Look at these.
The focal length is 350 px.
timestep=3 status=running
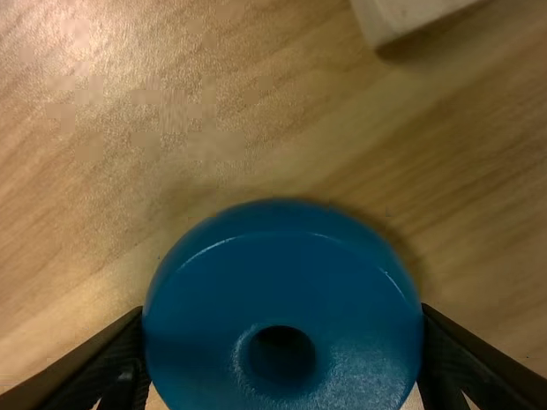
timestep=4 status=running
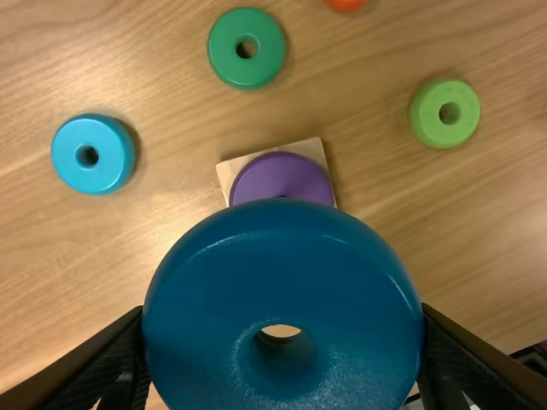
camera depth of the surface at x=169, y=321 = 76 millimeters
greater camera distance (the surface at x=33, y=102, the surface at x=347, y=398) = the surface at x=33, y=102
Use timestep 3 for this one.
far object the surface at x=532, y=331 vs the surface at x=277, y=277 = the surface at x=532, y=331
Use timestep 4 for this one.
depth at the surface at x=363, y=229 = 77 millimeters
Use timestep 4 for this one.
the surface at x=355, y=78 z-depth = 273 millimeters
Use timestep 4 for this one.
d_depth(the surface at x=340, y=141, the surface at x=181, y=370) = 204 millimeters
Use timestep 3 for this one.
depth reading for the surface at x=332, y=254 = 70 millimeters
